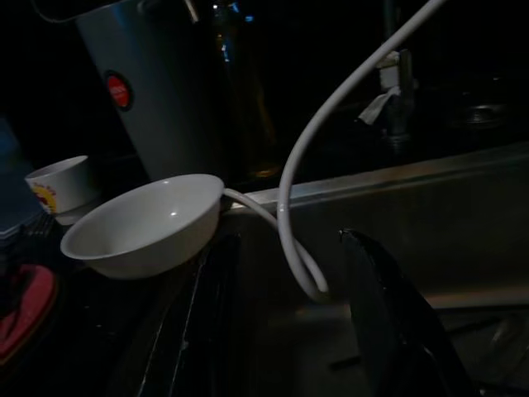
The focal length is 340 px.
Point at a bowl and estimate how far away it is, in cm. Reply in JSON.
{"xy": [145, 223], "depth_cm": 37.9}
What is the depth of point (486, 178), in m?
0.401
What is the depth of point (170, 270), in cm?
32.4
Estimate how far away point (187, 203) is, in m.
0.370
